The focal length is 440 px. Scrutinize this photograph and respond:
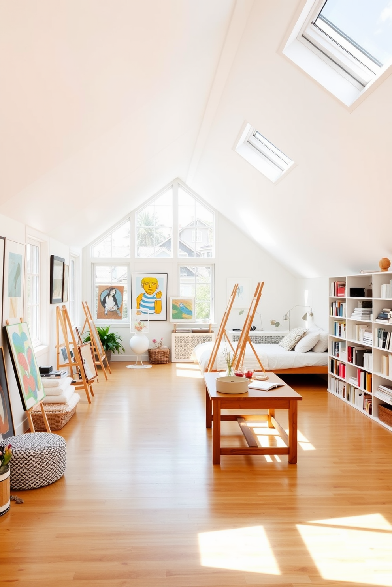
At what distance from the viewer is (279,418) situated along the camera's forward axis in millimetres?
5047

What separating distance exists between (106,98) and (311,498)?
331 cm

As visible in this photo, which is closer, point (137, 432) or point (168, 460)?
point (168, 460)

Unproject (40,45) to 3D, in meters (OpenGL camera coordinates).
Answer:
(-0.82, 1.31, -2.34)

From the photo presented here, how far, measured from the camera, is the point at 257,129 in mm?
4684

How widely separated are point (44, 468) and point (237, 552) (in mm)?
1585

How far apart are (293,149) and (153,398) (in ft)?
11.6

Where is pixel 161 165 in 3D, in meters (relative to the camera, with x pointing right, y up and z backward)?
(-0.54, 2.02, -6.96)

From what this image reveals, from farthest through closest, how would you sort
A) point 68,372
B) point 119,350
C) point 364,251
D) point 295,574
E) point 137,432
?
point 119,350 → point 68,372 → point 364,251 → point 137,432 → point 295,574

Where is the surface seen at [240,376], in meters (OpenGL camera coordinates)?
(0.43, -0.79, -4.20)

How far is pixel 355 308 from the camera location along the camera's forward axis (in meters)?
5.71

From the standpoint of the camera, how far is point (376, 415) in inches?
198

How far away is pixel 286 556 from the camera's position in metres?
2.39

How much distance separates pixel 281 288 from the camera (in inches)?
362

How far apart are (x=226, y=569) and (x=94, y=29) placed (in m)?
3.04

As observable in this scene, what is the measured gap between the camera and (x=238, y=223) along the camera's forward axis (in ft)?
28.7

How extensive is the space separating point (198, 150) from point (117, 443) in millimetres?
4482

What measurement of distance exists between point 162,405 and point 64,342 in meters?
2.04

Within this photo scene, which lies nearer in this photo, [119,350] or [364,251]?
[364,251]

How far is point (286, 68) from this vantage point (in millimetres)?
3594

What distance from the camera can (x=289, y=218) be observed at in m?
6.15

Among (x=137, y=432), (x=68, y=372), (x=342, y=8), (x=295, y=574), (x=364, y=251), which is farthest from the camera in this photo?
(x=68, y=372)

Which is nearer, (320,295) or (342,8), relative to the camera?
(342,8)
